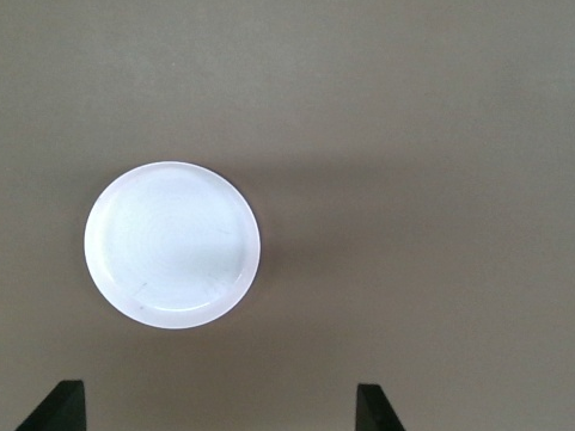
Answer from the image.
Tell me how far into the scene the pink plate seen at (173, 245) sits, measured from the camera.
about 20 inches
Length of the straight line joining the pink plate seen at (173, 245) and the surface at (79, 23)?
about 10 inches
Can you tell how far the surface at (91, 301) is from the camera?
about 20 inches
